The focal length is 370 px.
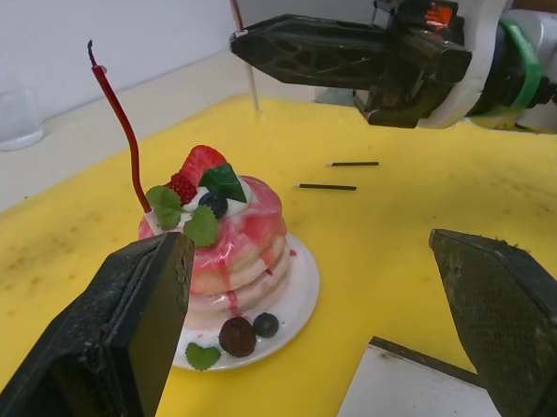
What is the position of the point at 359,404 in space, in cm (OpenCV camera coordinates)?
(3.9, 9.4, 17.3)

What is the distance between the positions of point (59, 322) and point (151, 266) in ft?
0.06

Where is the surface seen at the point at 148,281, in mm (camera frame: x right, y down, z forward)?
(-25, 14, 70)

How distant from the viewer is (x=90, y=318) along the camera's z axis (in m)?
0.06

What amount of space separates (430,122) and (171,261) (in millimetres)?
164

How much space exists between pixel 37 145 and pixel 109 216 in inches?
10.52

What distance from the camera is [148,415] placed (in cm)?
6.6

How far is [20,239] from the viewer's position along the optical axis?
0.31m

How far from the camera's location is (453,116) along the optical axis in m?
0.18

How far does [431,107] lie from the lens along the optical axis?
18.8cm

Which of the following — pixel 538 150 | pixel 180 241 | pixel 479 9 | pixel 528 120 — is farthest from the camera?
pixel 538 150

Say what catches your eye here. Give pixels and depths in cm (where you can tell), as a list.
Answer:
- reddish candle (123, 120)
- matches (340, 187): 32.9 cm

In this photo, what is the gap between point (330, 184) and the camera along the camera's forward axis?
0.34 m

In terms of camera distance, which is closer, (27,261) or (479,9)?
(479,9)

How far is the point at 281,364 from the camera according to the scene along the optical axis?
0.20 meters

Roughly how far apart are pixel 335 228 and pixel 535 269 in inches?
8.56

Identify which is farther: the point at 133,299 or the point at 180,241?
the point at 180,241

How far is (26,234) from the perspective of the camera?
31.6cm
